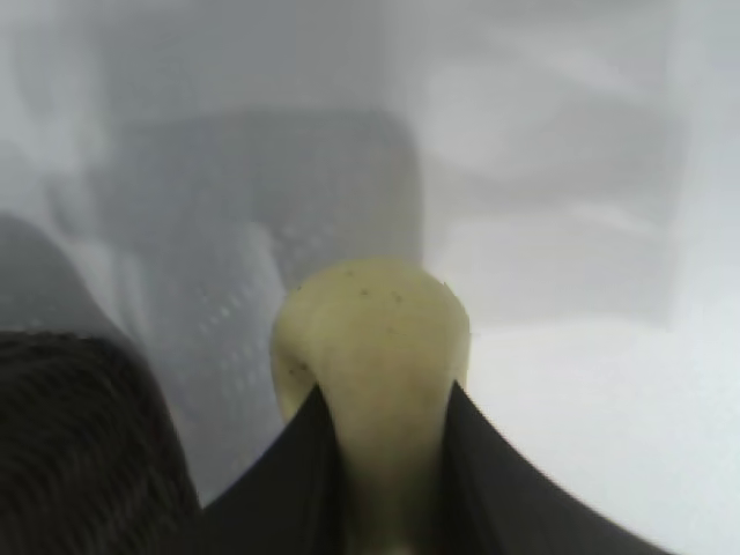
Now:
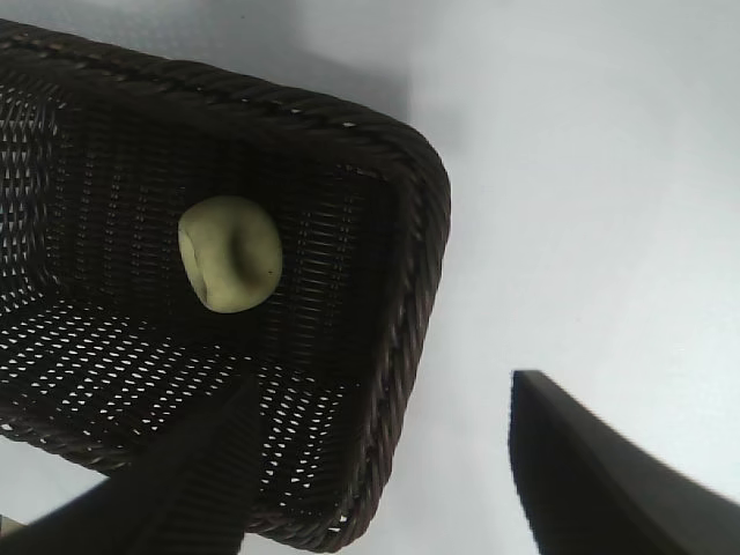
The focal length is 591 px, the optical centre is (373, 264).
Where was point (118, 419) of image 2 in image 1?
out of view
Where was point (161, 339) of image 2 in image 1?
out of view
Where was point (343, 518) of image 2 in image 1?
out of view
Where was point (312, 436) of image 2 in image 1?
out of view
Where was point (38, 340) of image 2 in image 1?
out of view
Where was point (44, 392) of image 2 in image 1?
out of view
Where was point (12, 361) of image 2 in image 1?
out of view
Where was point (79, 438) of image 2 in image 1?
out of view
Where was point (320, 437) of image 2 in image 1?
out of view
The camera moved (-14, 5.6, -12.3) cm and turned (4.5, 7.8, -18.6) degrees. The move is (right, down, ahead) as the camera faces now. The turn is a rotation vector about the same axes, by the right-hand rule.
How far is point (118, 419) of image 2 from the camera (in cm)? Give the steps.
Match in image 1: out of view, so can't triangulate
Depth by eye ≈ 30.2 cm
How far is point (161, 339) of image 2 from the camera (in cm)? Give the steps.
Match in image 1: out of view, so can't triangulate
Depth by eye ≈ 35.7 cm
